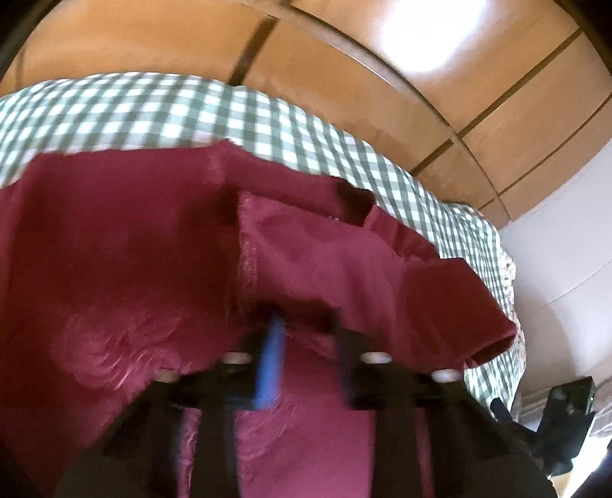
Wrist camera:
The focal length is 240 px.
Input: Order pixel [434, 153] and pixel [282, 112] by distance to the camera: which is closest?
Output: Pixel [282, 112].
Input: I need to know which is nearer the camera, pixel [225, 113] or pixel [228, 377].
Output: Pixel [228, 377].
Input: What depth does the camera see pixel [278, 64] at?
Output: ~23.3 cm.
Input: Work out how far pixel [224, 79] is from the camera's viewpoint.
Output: ~23.7 cm.
